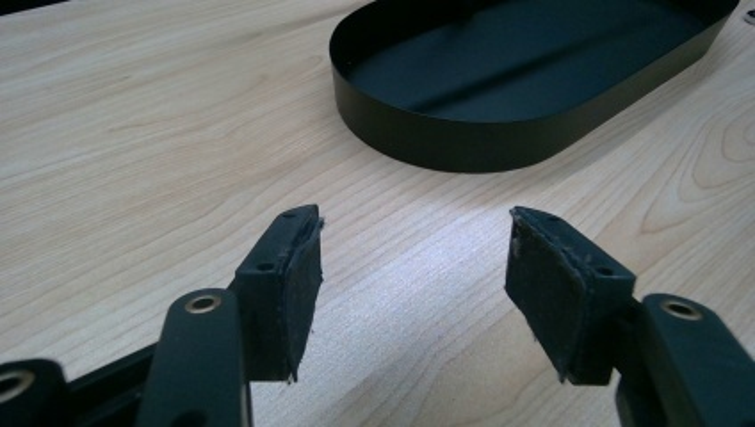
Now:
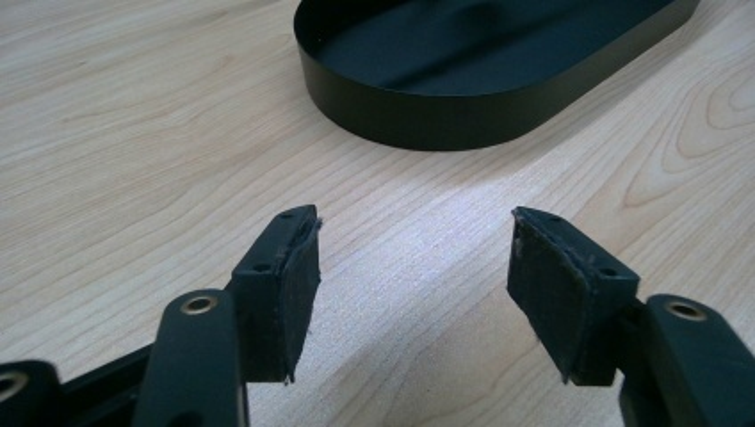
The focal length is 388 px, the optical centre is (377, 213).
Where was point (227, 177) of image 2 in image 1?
[262, 189]
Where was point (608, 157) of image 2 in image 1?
[625, 184]
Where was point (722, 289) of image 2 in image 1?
[737, 315]
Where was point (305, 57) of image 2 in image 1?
[337, 77]
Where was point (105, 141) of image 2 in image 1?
[148, 151]
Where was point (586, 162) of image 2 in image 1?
[605, 189]
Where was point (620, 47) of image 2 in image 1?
[638, 80]
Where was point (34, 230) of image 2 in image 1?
[83, 232]
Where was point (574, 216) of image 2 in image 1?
[593, 239]
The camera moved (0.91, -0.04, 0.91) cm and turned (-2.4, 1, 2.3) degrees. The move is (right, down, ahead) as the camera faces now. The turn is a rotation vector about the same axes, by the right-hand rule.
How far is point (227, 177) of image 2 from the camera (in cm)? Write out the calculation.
Match in image 1: (262, 189)
Lens distortion: small
Corrected for the turn = (262, 189) rotated by (2.4, -1, -2.3) degrees = (253, 177)
Parallax in x = 253 - 227 = 26 px
Pixels from centre = 253 - 377 = -124 px
Depth = (focal length · move right - pixels from centre · move ahead) / parallax = (388 · 0.91 - (-124) · 0.91) / 26 = (353.08 - (-112.84)) / 26 = 465.92 / 26 = 17.9 cm
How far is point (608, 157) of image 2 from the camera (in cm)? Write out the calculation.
Match in image 1: (625, 184)
Lens distortion: small
Corrected for the turn = (625, 184) rotated by (2.4, -1, -2.3) degrees = (615, 158)
Parallax in x = 615 - 608 = 7 px, too small to triangulate
Depth ≈ 17.6 cm
